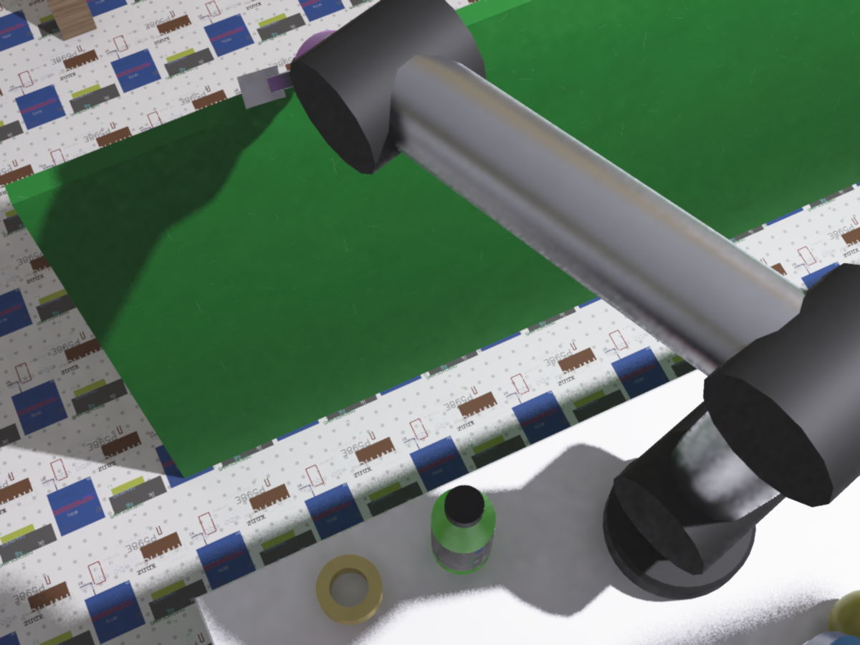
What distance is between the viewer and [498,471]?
1101mm

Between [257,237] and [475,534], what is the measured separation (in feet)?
1.51

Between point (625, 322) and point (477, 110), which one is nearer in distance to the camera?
point (477, 110)

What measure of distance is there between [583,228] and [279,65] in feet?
4.61

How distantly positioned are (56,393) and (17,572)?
0.860 ft

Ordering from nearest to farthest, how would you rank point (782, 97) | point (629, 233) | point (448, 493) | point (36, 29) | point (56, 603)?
point (629, 233)
point (448, 493)
point (782, 97)
point (56, 603)
point (36, 29)

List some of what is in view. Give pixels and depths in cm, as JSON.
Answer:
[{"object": "bottle", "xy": [462, 529], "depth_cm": 96.8}]

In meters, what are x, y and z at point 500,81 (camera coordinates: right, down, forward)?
(0.068, -0.234, 1.247)

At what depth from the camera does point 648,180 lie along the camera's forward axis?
5.315 feet

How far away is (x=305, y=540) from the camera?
1.77 m

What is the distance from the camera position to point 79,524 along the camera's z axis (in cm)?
178.1

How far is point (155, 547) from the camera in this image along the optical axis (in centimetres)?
176.7

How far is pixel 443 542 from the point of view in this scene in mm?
985

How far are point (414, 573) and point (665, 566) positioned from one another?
205 mm

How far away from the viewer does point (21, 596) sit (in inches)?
68.56

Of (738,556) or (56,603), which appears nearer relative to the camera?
(738,556)

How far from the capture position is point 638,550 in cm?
103.8

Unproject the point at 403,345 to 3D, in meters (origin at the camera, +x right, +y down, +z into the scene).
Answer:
(-0.036, 0.031, 1.736)
